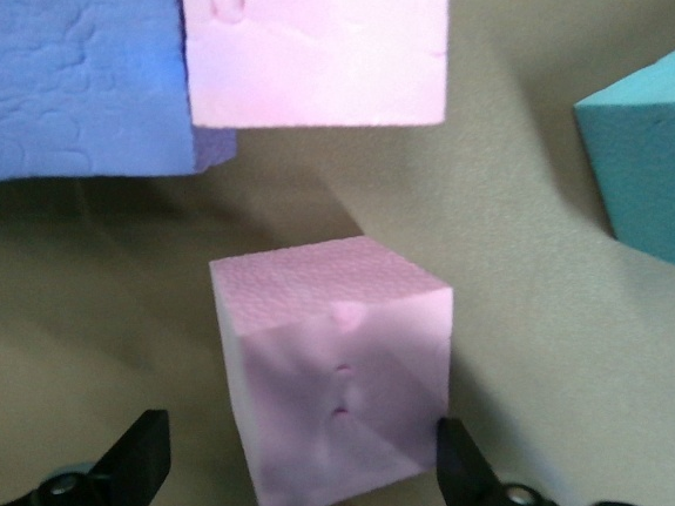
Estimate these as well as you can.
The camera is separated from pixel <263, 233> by 6.9 inches.
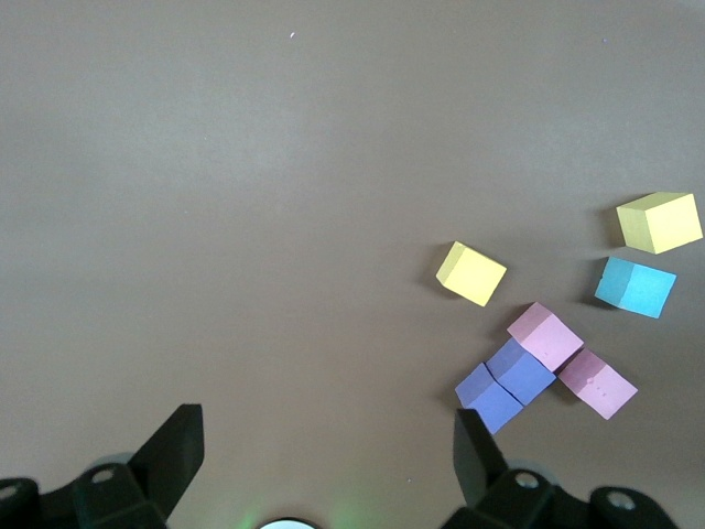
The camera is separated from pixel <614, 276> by 23.2 inches.
